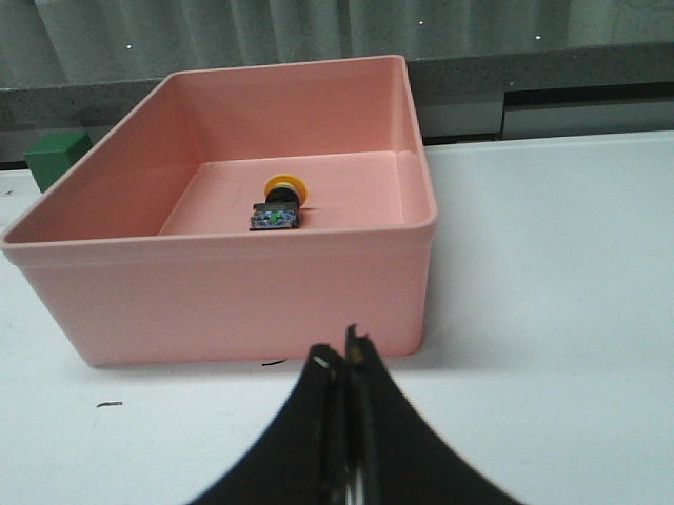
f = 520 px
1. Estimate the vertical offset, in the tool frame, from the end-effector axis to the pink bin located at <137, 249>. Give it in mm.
29 down
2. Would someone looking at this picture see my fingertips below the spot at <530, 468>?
no
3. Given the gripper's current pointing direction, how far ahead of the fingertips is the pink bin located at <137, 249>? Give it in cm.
15.5
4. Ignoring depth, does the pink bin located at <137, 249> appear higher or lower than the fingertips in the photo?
higher
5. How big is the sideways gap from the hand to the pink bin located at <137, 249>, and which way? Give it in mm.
107 left
